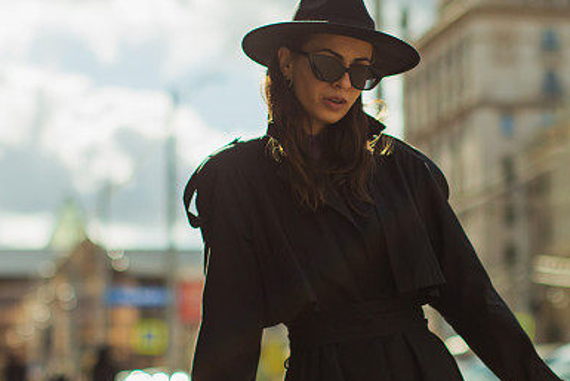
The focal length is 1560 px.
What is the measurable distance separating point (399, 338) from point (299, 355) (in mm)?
242

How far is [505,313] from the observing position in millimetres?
3820

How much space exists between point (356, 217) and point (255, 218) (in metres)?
0.25

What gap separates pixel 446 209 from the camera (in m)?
3.93

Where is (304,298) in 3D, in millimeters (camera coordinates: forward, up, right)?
(3650, -252, 45)

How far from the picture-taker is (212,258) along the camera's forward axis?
12.7ft

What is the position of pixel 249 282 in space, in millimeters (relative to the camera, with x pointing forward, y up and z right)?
(3810, -223, -86)

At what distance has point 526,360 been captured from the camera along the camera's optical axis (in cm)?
382

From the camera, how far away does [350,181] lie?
380 centimetres

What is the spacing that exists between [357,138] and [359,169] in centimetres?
11

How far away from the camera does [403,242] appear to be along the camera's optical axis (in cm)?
375

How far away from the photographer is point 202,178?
13.0 feet

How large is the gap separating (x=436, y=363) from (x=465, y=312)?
0.71 feet

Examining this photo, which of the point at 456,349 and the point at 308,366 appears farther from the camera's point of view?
the point at 456,349

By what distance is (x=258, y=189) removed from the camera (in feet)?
12.6

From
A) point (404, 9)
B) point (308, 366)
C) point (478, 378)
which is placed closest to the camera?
point (308, 366)

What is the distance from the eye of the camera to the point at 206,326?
381 centimetres

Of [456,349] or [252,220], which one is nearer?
[252,220]

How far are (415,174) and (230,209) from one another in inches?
19.1

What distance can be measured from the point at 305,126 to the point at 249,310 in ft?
1.61

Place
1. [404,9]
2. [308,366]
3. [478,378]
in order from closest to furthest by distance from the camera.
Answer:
1. [308,366]
2. [478,378]
3. [404,9]

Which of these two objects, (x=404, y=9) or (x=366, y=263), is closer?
(x=366, y=263)

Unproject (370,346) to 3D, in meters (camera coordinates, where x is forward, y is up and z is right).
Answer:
(3.68, -0.37, 0.20)
